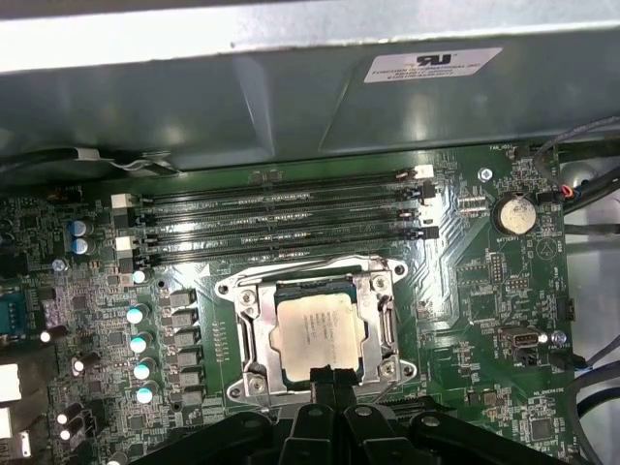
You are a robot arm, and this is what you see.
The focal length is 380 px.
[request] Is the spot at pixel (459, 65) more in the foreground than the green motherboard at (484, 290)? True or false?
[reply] true
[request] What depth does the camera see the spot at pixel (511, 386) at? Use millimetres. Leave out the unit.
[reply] 216
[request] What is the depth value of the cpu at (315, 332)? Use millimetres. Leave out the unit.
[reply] 200
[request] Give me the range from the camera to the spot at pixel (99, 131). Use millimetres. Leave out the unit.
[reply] 135
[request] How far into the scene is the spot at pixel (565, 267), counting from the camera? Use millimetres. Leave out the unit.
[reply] 216
